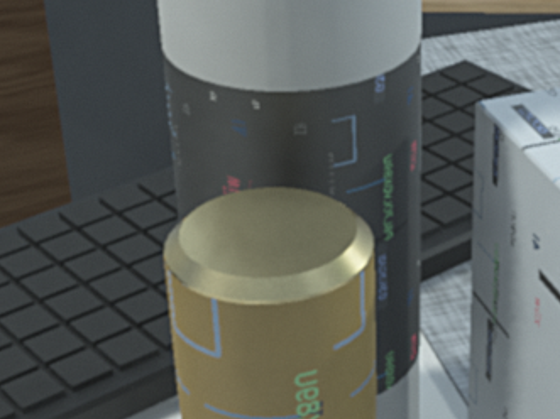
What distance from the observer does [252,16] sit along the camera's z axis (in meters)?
0.409

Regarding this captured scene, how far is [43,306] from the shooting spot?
57.6 cm

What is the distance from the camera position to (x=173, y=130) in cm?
45.3

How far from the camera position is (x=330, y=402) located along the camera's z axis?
38.4cm

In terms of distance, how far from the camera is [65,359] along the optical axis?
54.0 cm

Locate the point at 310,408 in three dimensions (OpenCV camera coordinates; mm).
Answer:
(8, 50, 382)

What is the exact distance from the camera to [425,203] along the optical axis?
24.72 inches

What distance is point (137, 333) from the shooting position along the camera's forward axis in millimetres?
552

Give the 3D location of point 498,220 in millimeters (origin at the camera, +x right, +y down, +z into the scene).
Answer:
(65, 3, 448)

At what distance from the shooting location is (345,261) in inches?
14.69

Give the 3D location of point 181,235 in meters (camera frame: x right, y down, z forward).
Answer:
(-0.025, 0.007, 0.385)

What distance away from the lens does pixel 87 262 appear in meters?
0.597
